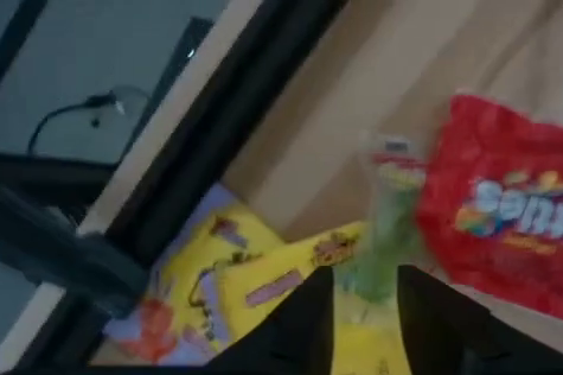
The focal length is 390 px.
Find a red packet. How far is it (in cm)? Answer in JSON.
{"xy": [539, 191], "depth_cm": 13.8}
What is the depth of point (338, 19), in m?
0.153
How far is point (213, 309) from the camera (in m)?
0.155
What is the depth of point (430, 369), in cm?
7.9
